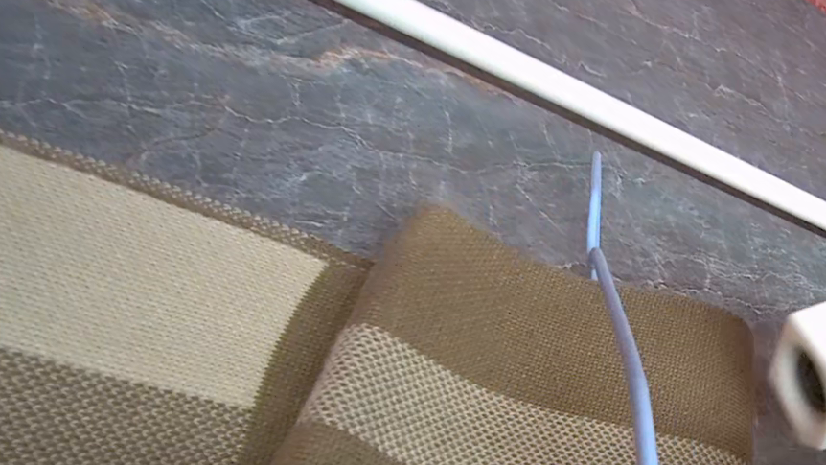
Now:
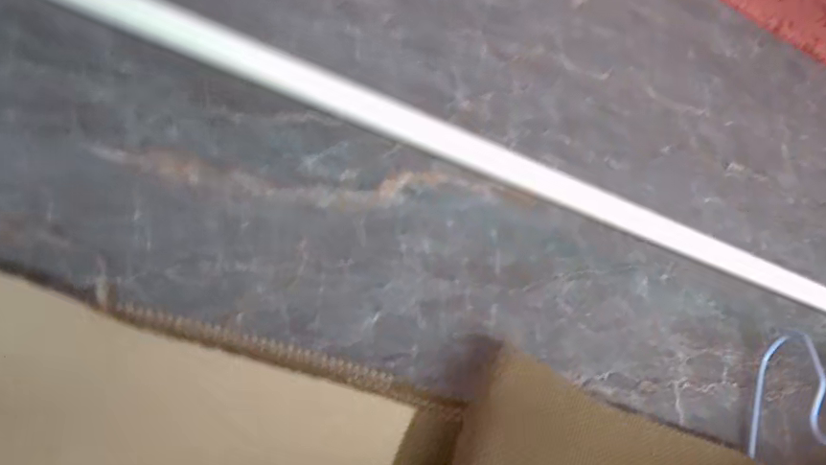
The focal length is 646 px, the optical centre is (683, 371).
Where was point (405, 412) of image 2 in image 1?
[315, 265]
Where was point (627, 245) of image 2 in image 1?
[599, 146]
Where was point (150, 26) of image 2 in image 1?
out of view
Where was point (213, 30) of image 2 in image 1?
out of view
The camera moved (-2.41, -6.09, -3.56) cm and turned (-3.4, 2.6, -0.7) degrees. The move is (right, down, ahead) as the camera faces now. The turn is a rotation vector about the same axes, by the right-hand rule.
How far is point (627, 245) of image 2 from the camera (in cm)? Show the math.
In image 1: (599, 146)
Lens distortion: small, but non-square pixels can throw off triangulation
Estimated depth ≈ 34.8 cm
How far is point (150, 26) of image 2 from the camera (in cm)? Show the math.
In image 1: out of view, so can't triangulate
Estimated depth ≈ 23.7 cm
